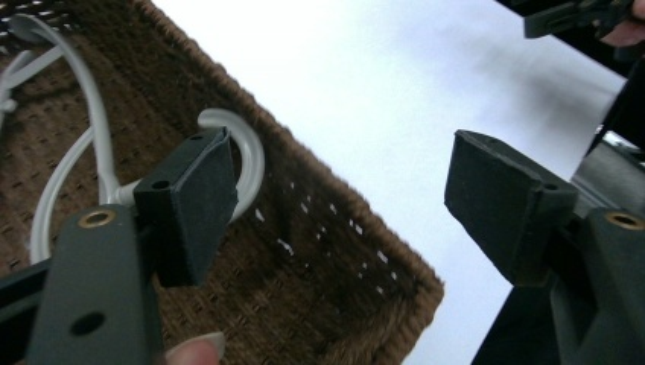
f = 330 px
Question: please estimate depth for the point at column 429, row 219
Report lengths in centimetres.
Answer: Depth: 27.9 cm.

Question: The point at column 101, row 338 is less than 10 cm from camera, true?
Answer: yes

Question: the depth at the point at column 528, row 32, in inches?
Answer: About 13.1 in from the camera.

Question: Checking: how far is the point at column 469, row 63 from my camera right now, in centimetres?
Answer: Maybe 41.7 cm.

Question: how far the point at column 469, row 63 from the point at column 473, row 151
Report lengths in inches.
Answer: It comes to 14.8 in.

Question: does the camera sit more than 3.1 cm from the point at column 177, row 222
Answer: yes

